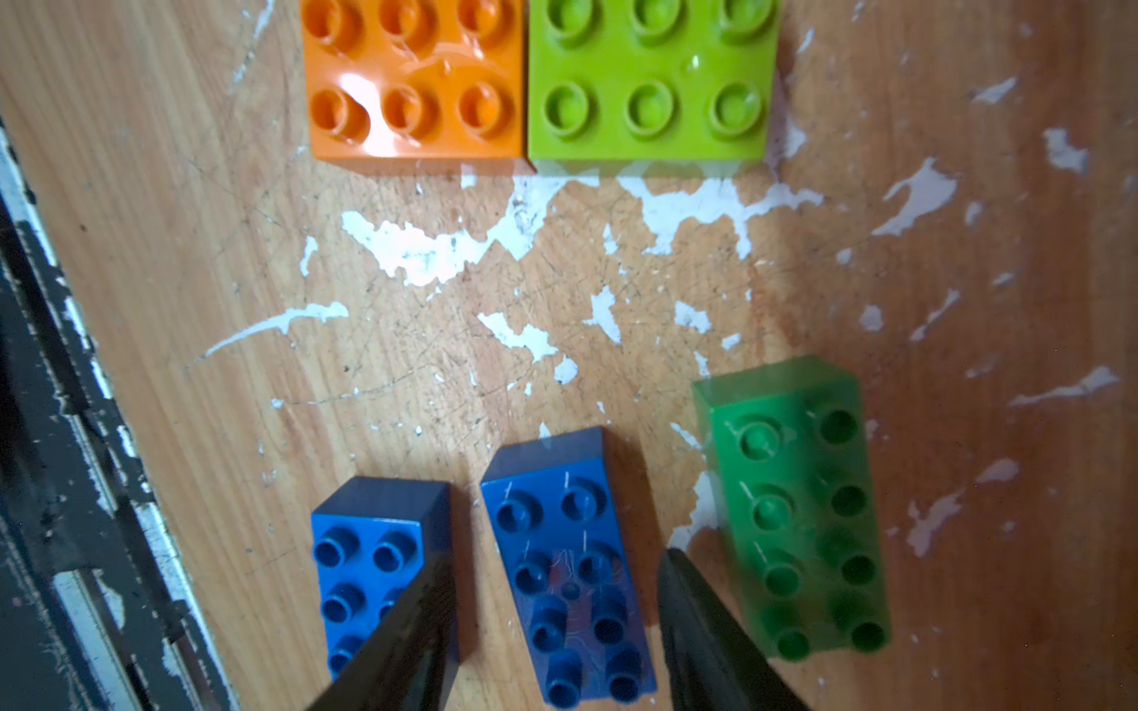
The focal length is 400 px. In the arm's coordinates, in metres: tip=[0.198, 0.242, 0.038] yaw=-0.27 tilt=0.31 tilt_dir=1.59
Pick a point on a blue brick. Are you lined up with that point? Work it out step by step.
Blue brick: at (554, 510)
Where the gripper would land: (562, 559)
Offset right in the image ~ -0.002 m
Offset up in the image ~ 0.013 m
Image right, in the arm's axes = (cos(yaw), sin(yaw)) = (cos(-0.27), sin(-0.27)) = (0.964, -0.267)
Image up, in the arm's axes = (-sin(yaw), cos(yaw)) = (0.267, 0.964)
Move = offset right * image right + offset up * image up = -0.002 * (0.964, -0.267) + 0.013 * (0.267, 0.964) = (0.002, 0.013) m
Goal = tip + move = (0.198, 0.242) + (0.002, 0.013) = (0.200, 0.255) m
Length of the move = sqrt(0.002**2 + 0.013**2) = 0.013 m
Lined up (within 0.02 m)? 0.013 < 0.02, so yes
